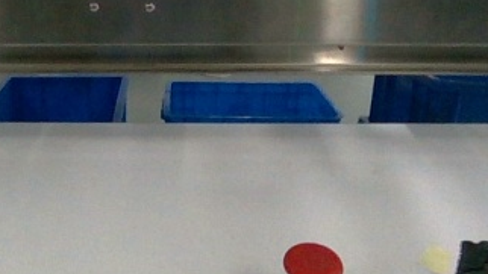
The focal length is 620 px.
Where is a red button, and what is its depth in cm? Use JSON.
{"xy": [311, 265], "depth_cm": 39.0}
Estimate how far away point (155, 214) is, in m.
0.56
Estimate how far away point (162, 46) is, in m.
0.64
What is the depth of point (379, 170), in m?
0.62
